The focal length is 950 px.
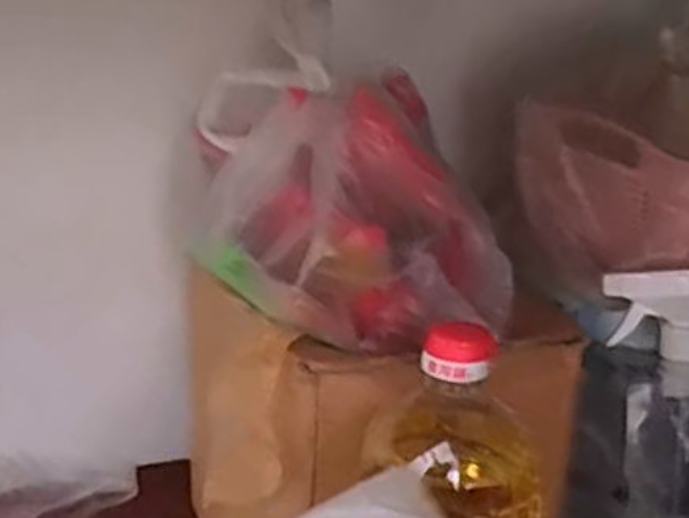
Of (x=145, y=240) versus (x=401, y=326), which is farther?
(x=145, y=240)

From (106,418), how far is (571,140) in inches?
20.24

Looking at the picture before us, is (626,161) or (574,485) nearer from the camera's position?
(626,161)

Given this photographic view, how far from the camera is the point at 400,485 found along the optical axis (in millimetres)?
399

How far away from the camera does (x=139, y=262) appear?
2.888 ft

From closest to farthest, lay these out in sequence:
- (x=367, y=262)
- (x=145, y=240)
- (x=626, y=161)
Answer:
(x=367, y=262), (x=626, y=161), (x=145, y=240)

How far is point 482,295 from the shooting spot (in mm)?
584

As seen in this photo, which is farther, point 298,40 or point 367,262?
point 298,40

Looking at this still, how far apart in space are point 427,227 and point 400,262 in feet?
0.090

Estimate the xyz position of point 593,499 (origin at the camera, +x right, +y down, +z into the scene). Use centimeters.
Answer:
(19.3, 18.7, 72.9)

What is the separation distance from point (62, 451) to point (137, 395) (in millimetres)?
85

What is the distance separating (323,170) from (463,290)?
0.364ft

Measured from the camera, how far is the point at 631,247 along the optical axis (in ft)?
2.037

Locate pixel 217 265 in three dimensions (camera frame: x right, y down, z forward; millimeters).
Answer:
(-72, 4, 543)

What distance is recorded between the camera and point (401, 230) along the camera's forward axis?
1.798ft

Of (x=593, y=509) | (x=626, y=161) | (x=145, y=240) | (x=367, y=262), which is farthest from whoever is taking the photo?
(x=145, y=240)

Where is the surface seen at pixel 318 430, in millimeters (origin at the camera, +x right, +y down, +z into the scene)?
(-15, 98, 542)

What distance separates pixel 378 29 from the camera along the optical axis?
2.819 ft

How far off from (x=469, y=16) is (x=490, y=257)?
35.3 centimetres

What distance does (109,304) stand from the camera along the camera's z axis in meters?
0.883

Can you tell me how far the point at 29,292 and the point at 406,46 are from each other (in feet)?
1.319

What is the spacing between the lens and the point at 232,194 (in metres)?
0.566

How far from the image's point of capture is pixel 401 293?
561 millimetres
